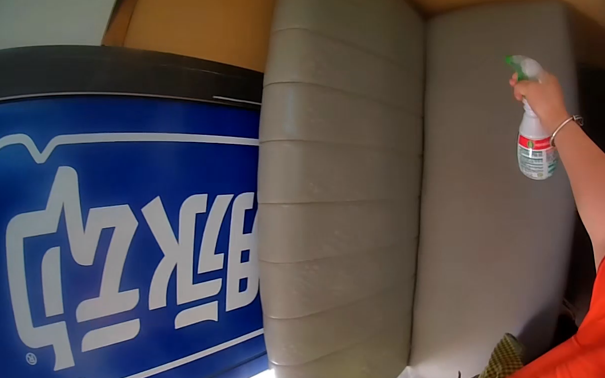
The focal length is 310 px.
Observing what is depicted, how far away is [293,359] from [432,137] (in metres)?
0.69

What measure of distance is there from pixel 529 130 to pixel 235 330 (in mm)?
724

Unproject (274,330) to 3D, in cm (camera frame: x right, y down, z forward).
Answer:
(-7.0, 29.8, 61.0)

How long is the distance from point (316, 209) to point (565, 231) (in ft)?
2.02

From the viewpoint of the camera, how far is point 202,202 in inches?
23.29

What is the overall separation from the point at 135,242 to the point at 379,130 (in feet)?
1.73

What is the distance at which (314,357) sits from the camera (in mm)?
612

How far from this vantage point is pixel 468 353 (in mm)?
739

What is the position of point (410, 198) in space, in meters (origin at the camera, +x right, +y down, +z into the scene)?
(0.282, 0.021, 0.774)

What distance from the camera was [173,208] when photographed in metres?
0.55

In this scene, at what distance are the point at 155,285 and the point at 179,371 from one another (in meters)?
0.20

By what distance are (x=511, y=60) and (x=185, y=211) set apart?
0.63 m

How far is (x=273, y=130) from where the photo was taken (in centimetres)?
60.9

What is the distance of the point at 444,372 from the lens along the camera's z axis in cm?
78.0

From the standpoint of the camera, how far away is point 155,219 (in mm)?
521

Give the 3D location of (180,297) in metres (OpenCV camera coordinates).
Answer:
(-0.257, 0.203, 0.558)

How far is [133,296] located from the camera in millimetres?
490

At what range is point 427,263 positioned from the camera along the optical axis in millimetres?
844
